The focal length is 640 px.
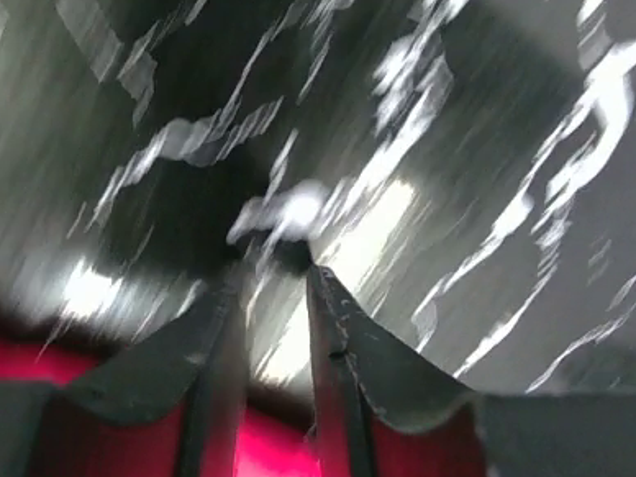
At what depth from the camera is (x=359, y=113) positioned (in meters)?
0.139

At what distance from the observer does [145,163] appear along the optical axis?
0.131 m

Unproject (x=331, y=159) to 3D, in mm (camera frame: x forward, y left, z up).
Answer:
(143, -3, 18)

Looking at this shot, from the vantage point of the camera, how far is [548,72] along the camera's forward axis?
0.147 m

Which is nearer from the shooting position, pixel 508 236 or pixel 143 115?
pixel 143 115

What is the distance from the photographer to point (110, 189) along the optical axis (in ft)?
0.433

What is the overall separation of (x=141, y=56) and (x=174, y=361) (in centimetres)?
6.4

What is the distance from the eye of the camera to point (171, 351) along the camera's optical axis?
8.9 cm

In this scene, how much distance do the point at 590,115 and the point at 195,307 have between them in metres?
0.108

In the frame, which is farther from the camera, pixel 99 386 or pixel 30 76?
pixel 30 76

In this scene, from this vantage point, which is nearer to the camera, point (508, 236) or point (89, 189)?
point (89, 189)

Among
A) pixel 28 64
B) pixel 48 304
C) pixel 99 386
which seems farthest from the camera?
pixel 48 304

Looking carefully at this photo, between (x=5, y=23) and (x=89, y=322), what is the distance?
68 mm

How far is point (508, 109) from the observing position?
0.149 metres

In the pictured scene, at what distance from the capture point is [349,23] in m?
0.129

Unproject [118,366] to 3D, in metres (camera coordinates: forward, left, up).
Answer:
(0.083, 0.026, -0.017)

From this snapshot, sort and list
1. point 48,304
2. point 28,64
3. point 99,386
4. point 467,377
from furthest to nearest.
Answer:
point 467,377 → point 48,304 → point 28,64 → point 99,386

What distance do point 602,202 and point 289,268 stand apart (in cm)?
8.5

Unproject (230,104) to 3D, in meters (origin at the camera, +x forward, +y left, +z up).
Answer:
(0.130, 0.018, 0.028)

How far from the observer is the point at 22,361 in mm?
143

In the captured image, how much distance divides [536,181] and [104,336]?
0.367 feet

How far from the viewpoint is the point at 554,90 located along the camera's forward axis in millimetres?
150

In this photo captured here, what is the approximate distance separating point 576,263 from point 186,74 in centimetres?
11.8
